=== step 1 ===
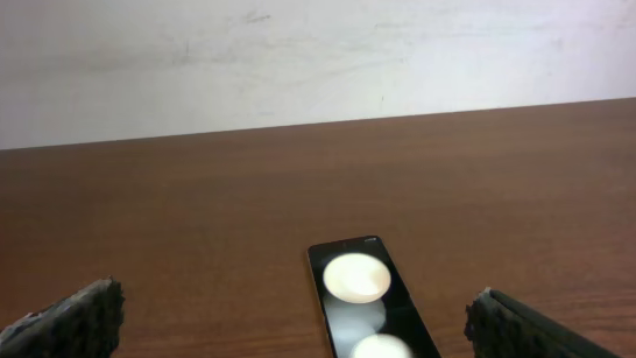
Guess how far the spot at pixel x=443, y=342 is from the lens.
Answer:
~270 millimetres
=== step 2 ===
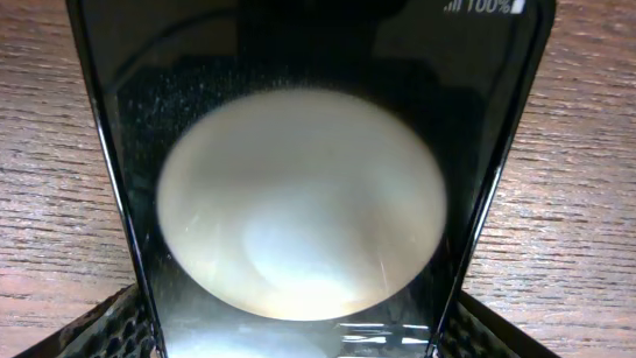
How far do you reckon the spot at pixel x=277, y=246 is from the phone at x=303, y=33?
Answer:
~41 millimetres
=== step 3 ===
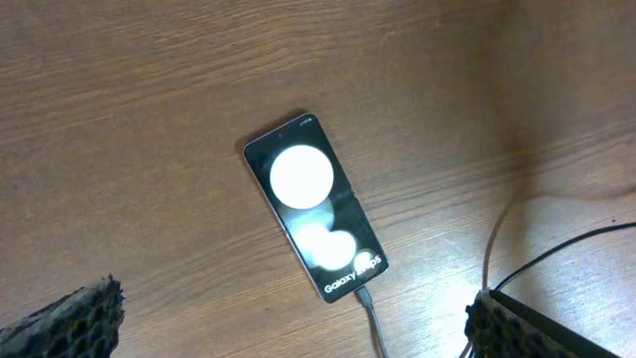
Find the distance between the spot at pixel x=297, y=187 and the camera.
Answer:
~331 millimetres
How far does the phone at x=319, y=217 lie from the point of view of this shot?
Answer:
~339 millimetres
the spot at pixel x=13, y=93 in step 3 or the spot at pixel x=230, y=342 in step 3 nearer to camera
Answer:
the spot at pixel x=13, y=93 in step 3
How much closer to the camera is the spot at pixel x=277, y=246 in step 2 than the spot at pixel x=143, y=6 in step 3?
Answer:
223 millimetres
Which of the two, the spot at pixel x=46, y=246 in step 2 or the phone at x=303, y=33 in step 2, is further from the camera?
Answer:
the spot at pixel x=46, y=246 in step 2
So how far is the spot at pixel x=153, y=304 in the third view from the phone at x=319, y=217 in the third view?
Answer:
~163 millimetres
